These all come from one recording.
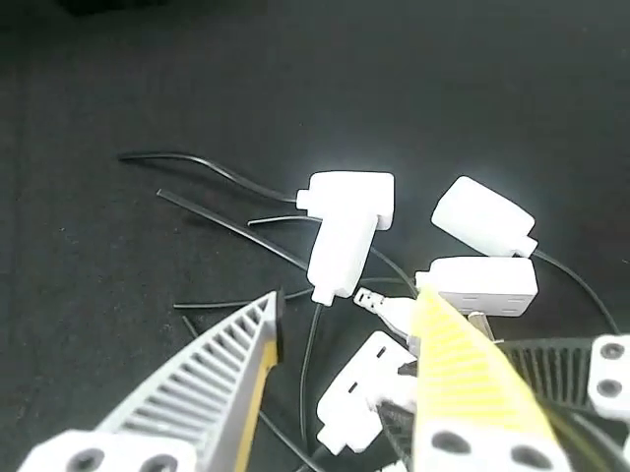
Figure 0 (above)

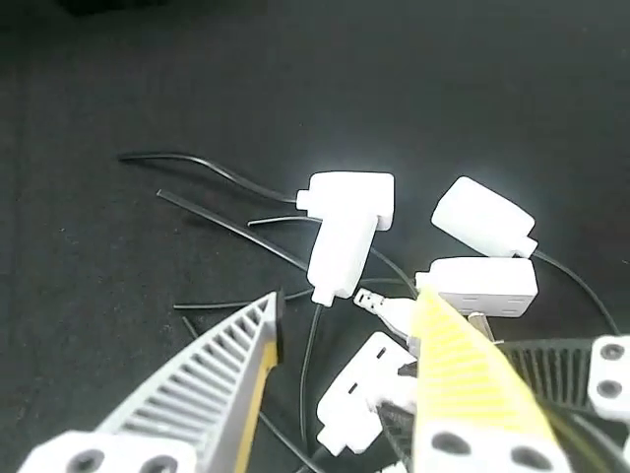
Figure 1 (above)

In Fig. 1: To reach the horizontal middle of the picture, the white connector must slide left.
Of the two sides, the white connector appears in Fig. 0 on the right.
